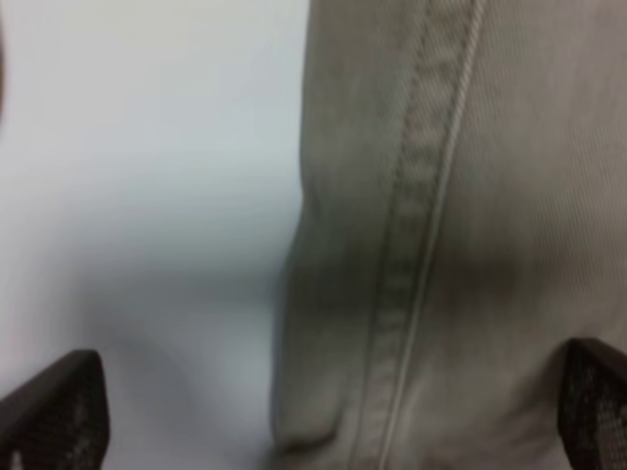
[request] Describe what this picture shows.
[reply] A blurry close-up shows greyish-brown fabric with a stitched seam lying on a pale, smooth surface, with the dark tips of a gripper at the bottom corners.
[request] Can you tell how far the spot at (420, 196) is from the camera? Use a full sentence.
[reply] Along the camera's viewing axis, the spot at (420, 196) is 12.5 cm out.
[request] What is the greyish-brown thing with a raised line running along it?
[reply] It looks like a piece of fabric, perhaps a garment, with a stitched seam.
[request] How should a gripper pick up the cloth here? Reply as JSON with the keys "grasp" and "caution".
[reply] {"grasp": "pinch a fold of the cloth near its left edge", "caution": "lift slowly, as the cloth is soft and may slip or bunch up"}
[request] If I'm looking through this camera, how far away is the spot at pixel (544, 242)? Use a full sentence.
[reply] The estimated depth of the spot at pixel (544, 242) from the camera is 13.1 cm.
